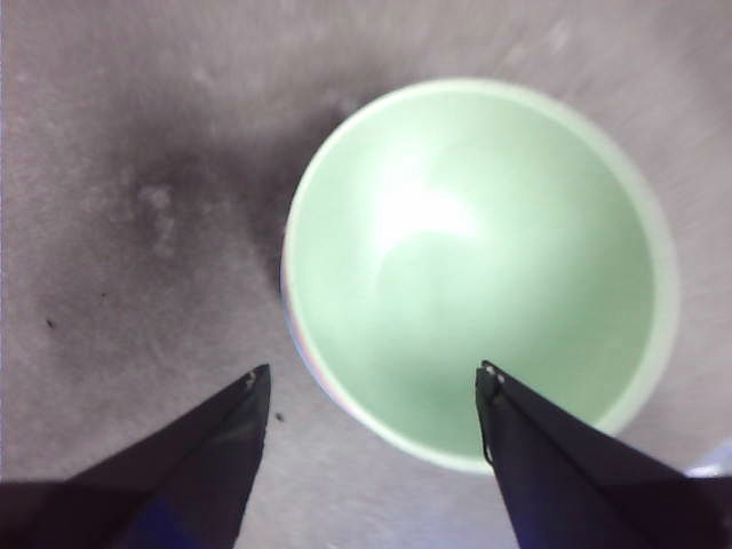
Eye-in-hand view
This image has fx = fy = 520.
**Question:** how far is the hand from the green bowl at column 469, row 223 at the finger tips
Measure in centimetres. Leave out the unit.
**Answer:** 18

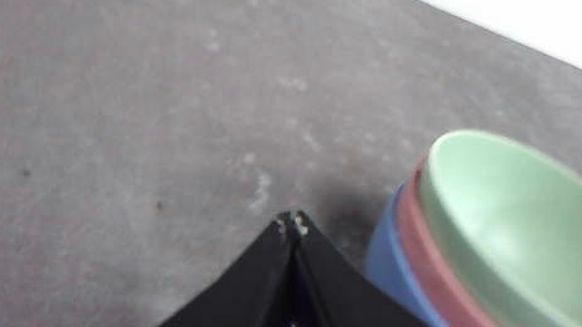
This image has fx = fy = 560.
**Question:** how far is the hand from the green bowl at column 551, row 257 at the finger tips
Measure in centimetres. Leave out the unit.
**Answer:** 28

